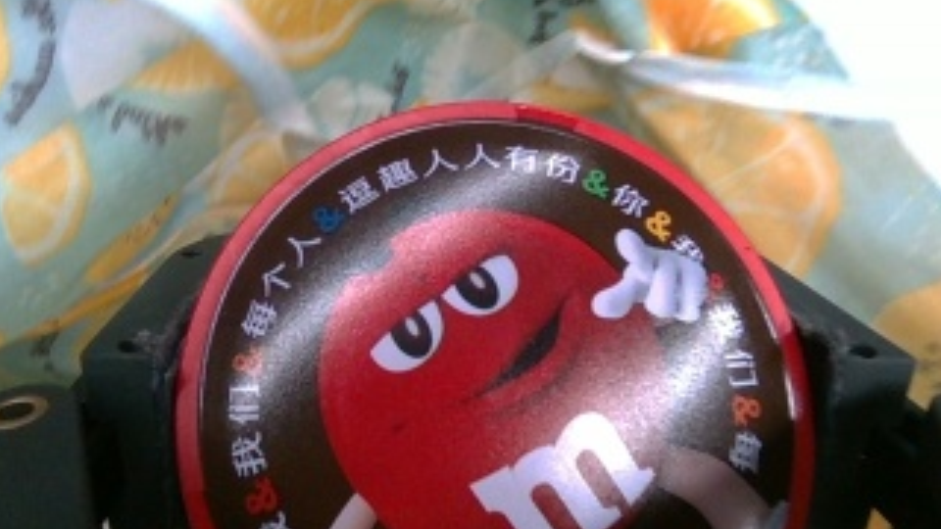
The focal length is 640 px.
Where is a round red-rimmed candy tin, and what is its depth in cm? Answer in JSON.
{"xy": [492, 386], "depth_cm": 6.9}
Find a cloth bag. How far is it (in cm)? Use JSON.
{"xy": [63, 89], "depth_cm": 13.4}
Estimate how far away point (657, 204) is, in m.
0.072
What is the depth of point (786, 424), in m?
0.069
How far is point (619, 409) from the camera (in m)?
0.069
